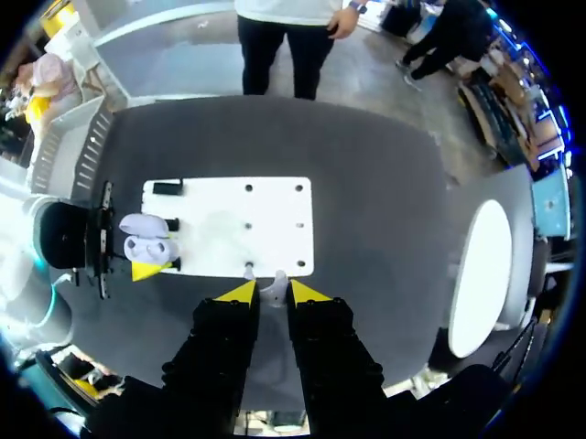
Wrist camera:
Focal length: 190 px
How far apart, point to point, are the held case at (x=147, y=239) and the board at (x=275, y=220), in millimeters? About 194 mm.
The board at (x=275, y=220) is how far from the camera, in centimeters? Depth: 30.0 cm.
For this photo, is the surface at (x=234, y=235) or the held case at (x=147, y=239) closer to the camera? Should be the held case at (x=147, y=239).
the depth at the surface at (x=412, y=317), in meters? The camera is 0.298 m from the surface at (x=412, y=317).
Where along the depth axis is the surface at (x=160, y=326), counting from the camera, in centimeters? It's 25.9 cm away.
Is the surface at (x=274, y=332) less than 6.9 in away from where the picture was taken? No.
